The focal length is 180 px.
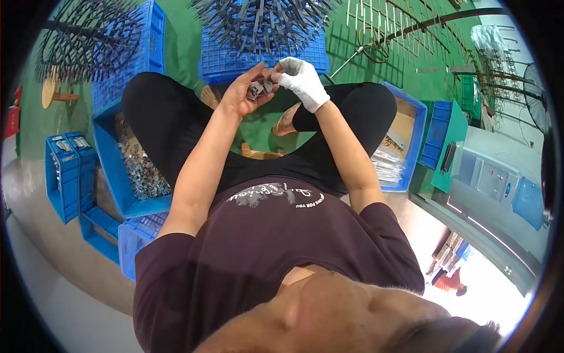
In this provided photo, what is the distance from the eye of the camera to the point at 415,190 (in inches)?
45.39

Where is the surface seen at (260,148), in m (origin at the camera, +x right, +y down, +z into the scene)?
(-0.083, -0.108, 0.791)

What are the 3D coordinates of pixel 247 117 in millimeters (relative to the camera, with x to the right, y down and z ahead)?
(-139, -244, 767)

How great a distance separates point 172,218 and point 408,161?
86.9cm

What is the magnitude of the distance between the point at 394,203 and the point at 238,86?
1329mm

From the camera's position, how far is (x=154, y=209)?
0.564 meters

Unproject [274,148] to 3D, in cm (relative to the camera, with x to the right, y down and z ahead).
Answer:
(-2.1, -11.1, 80.7)

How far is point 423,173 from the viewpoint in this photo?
1.052 m

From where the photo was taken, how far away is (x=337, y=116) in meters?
0.335

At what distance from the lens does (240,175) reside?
0.410m

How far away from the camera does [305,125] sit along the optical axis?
65.0 centimetres

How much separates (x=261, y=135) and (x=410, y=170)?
0.701 meters

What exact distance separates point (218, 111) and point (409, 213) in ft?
5.204

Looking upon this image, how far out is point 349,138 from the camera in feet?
1.137

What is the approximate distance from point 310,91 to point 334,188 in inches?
9.84

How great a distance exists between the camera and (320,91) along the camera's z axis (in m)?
0.322

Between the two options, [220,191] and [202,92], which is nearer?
[220,191]

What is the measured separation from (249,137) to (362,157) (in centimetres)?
53.5

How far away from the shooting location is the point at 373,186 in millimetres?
345
